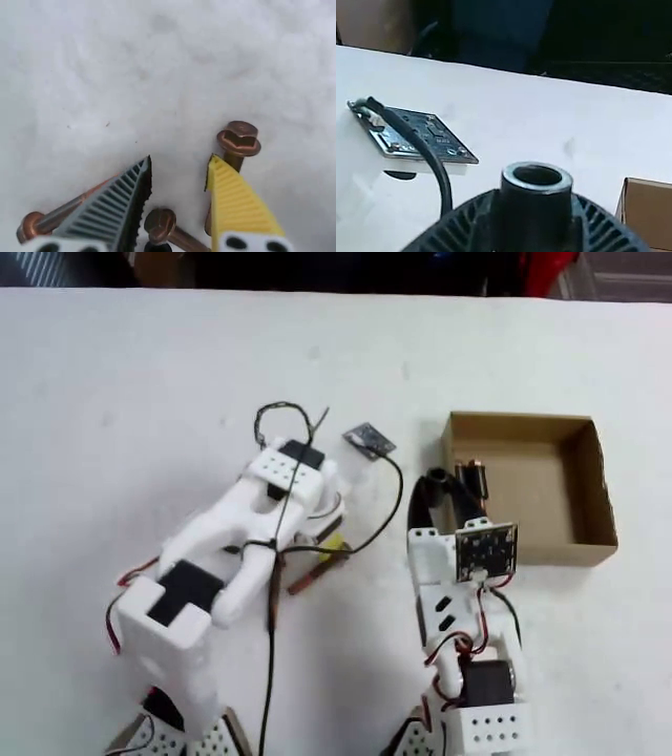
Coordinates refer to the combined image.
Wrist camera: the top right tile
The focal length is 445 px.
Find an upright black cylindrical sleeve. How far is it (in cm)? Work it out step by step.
Location: (534, 243)
Edges: (493, 235), (572, 235)
Apparent size = 572 - 493 = 79 px
Actual size ~ 2.3 cm
Depth = focal length * actual size / apparent size = 445 * 2.3 / 79 = 13.0 cm
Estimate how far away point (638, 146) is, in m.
0.41
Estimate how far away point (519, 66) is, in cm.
59.7
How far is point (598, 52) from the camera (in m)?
0.77
